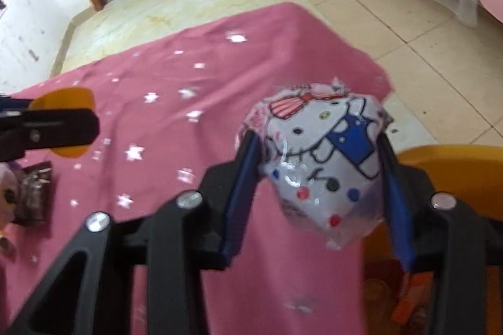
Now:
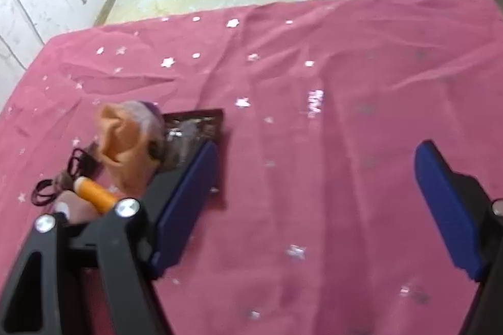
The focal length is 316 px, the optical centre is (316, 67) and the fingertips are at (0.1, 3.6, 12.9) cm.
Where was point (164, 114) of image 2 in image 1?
[23, 168]
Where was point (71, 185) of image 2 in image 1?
out of view
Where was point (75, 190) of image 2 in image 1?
out of view
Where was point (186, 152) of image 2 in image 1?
[28, 197]
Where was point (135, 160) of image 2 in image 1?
out of view
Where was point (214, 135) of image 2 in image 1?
[47, 182]
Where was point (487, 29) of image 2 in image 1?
[268, 45]
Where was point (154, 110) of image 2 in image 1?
[14, 166]
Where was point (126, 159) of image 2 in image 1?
out of view
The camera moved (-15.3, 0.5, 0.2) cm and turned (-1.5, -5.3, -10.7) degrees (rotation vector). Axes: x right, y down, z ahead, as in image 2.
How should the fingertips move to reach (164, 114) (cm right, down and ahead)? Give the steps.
In image 1: (23, 168)
Lens distortion: too large to triangulate
Depth by eye ≈ 20.6 cm
Right of the camera ≈ -10.9 cm
Down from the camera ≈ 3.4 cm
Offset = (right, down, depth) - fingertips = (-10.9, 3.4, 20.6) - (0.1, 3.6, 12.9) = (-11.0, -0.2, 7.7) cm
If I closed now, would that point be between the fingertips? no
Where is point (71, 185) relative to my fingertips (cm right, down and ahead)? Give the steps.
In image 1: out of view, so can't triangulate
Depth by eye ≈ 17.1 cm
Right of the camera ≈ -18.3 cm
Down from the camera ≈ 8.9 cm
Offset = (right, down, depth) - fingertips = (-18.3, 8.9, 17.1) - (0.1, 3.6, 12.9) = (-18.4, 5.3, 4.2) cm
If I closed now, would that point be between the fingertips? no
